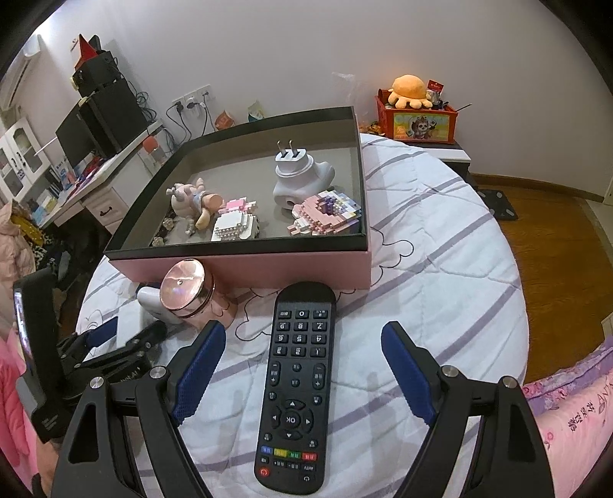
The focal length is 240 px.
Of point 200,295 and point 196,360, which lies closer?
point 196,360

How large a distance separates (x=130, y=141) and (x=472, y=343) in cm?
139.4

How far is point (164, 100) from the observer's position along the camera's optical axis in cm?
90.9

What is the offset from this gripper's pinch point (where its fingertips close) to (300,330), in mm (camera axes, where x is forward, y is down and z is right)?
(26, 9, -2)

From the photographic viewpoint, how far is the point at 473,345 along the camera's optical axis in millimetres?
127

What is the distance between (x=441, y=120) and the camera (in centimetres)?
71.8

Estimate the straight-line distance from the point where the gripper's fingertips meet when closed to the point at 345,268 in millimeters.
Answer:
52

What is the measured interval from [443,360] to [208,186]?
0.350m

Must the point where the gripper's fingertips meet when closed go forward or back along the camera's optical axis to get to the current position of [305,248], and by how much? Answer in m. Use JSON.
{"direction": "forward", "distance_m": 0.020}

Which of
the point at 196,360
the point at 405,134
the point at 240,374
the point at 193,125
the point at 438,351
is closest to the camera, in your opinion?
the point at 196,360

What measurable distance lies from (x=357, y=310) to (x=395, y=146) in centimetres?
24.2

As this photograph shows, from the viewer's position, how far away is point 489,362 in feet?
0.379

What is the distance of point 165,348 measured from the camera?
0.184 metres

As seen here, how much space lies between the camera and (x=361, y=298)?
17.2 centimetres

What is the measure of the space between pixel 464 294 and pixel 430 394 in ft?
0.403

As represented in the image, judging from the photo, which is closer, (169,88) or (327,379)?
(327,379)

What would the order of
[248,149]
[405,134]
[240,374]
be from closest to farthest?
[240,374], [248,149], [405,134]

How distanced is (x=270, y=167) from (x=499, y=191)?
1552 mm

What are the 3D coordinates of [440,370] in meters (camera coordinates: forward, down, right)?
(0.070, 0.040, 0.051)

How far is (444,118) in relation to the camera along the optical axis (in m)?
0.706

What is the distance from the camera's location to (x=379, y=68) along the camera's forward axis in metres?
0.748

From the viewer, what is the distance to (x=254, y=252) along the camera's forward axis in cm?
16.0

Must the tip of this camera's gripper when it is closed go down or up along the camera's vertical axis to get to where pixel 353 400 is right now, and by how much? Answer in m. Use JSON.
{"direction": "down", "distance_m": 0.052}

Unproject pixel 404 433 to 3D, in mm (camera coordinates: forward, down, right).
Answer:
(108, 106, 64)

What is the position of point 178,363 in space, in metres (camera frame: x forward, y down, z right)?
(0.075, 0.038, -0.047)

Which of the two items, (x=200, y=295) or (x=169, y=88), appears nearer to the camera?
(x=200, y=295)

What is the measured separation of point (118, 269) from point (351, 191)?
0.290 metres
